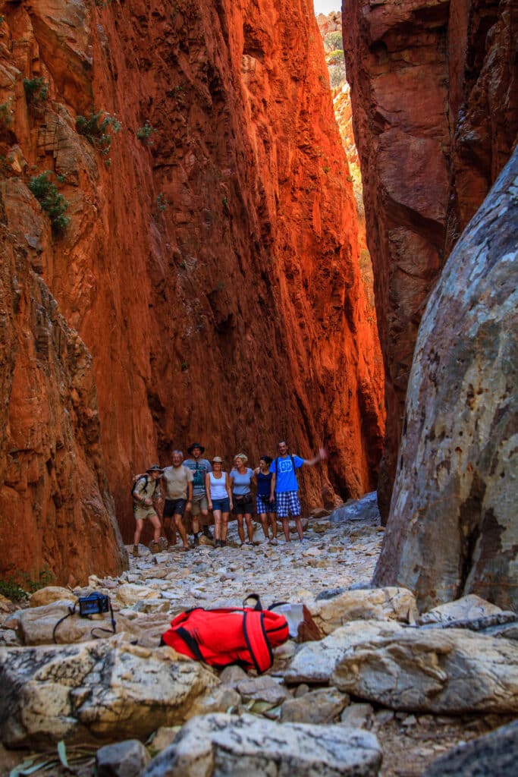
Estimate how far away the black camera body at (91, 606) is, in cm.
453.9
